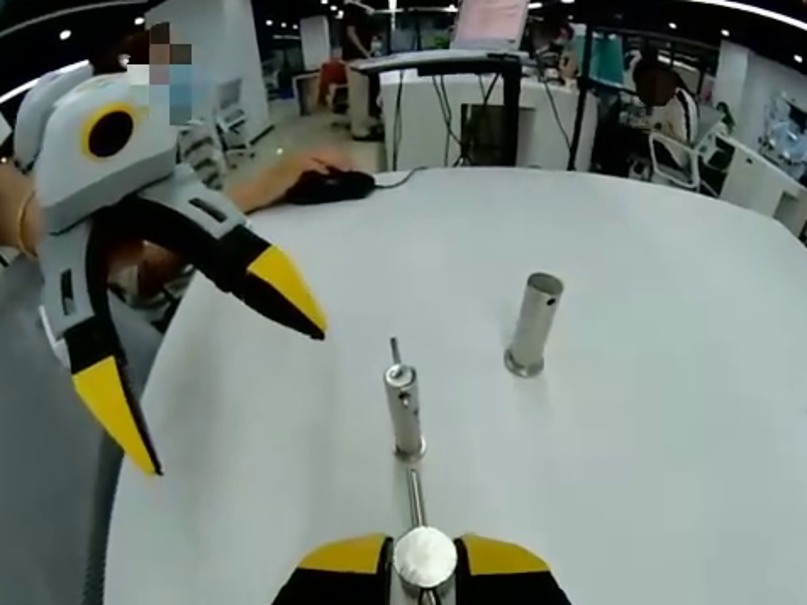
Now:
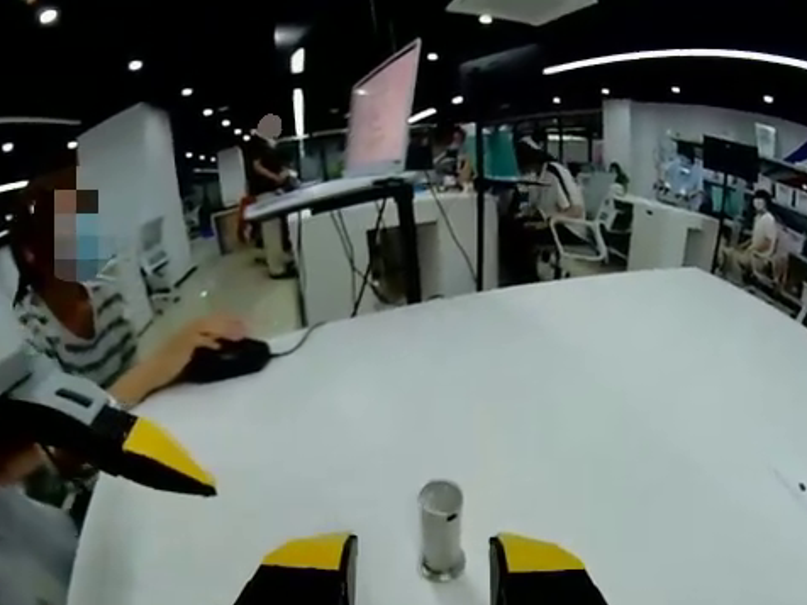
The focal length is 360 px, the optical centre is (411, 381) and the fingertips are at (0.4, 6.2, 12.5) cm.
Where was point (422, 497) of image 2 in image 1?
[529, 282]
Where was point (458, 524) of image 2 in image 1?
[553, 312]
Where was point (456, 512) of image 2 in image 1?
[555, 298]
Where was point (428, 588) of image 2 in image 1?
[510, 381]
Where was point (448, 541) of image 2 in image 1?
[538, 333]
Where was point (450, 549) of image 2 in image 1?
[537, 344]
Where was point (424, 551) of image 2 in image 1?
[512, 343]
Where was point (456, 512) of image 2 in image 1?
[556, 298]
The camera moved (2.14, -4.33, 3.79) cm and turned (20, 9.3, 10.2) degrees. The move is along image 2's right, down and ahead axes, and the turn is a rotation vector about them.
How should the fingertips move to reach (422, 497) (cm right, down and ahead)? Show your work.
In image 1: (529, 282)
Lens distortion: too large to triangulate
Depth ~ 15.0 cm
Right of the camera ~ 0.5 cm
Down from the camera ~ 5.0 cm
From the fingertips = (right, down, depth) - fingertips = (0.5, 5.0, 15.0) - (0.4, 6.2, 12.5) = (0.1, -1.2, 2.5) cm
Between the fingers? no
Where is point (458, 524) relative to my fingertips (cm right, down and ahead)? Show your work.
In image 1: (553, 312)
Lens distortion: too large to triangulate
Depth ~ 14.9 cm
Right of the camera ~ 2.1 cm
Down from the camera ~ 6.3 cm
From the fingertips = (right, down, depth) - fingertips = (2.1, 6.3, 14.9) - (0.4, 6.2, 12.5) = (1.7, 0.1, 2.4) cm
Between the fingers? no
